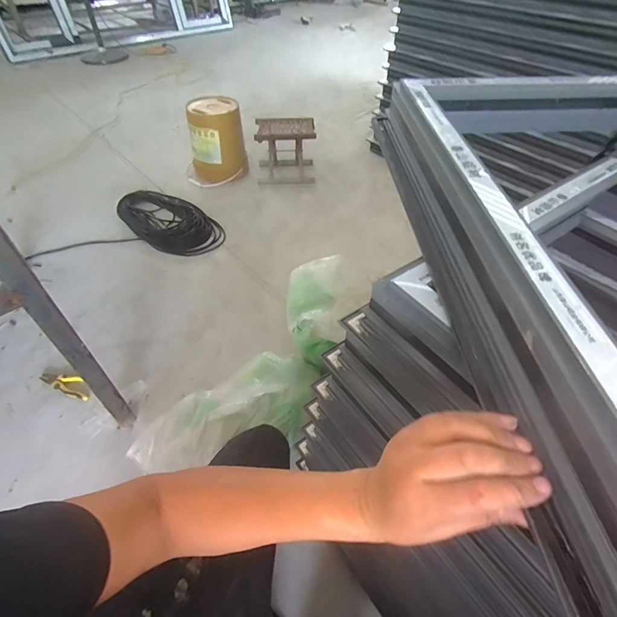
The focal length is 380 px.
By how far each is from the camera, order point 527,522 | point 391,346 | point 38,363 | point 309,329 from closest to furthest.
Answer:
point 527,522 → point 391,346 → point 309,329 → point 38,363

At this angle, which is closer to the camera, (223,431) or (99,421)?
(223,431)

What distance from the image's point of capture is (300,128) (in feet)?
6.27

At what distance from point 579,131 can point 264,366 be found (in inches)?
33.50

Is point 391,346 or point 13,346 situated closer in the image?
point 391,346

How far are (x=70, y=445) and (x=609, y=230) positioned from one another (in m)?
1.31

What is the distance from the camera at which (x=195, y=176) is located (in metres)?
1.94

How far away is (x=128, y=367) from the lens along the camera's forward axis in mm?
1210

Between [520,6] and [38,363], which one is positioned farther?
[520,6]

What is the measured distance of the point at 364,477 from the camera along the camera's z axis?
322 millimetres

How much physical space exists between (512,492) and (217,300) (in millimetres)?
1294

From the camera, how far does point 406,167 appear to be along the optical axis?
1.687 ft

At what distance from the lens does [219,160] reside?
1.93 meters

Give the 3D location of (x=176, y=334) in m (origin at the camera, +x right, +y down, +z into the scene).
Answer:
(-0.456, 0.089, 1.301)

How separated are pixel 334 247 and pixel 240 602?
1394mm

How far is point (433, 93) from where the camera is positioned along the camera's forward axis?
1.864 ft

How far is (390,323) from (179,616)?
1.402ft

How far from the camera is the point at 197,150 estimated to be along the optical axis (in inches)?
73.48

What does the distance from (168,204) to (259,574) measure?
63.64 inches

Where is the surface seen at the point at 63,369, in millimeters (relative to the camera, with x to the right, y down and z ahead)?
(-770, 192, 1181)

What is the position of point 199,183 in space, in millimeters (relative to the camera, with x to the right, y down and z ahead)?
(-570, -652, 1968)

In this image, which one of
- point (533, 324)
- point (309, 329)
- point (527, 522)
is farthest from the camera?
point (309, 329)

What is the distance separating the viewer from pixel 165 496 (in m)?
0.34
